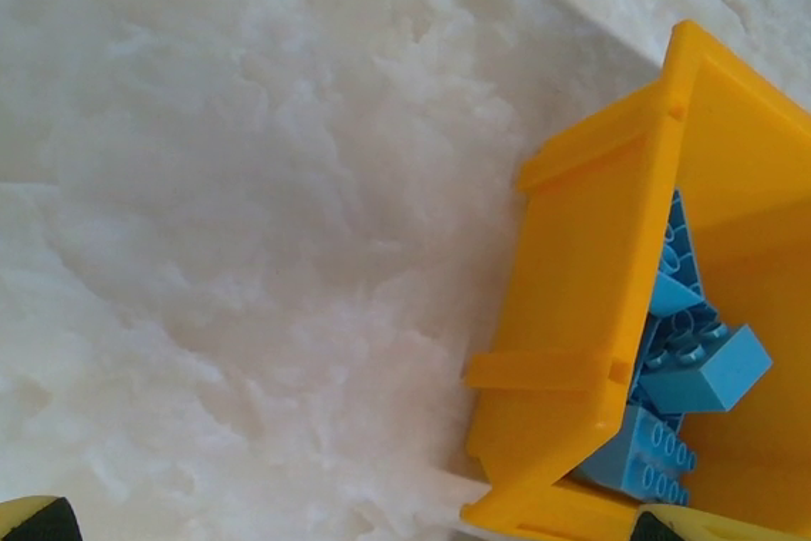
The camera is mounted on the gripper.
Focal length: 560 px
If this photo were printed as a transparency, would the blue brick at column 642, row 463 appear on the right or left when viewed face-up? -> right
Suppose the picture is rotated 360 degrees. Which side of the gripper would the blue brick at column 642, row 463 then be on, right or left? -> right
